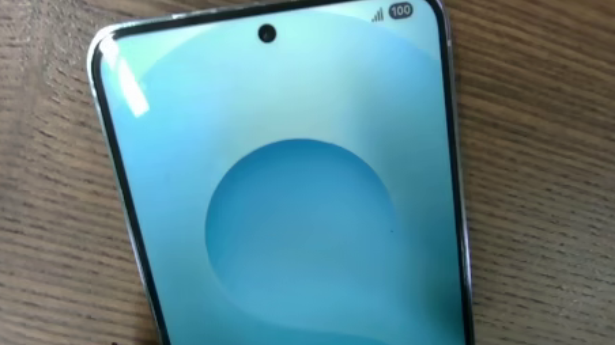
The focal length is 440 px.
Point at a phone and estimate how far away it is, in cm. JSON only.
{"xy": [278, 102], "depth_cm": 8.9}
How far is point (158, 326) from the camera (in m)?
0.101
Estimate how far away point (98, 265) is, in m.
0.099
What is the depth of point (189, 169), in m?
0.091
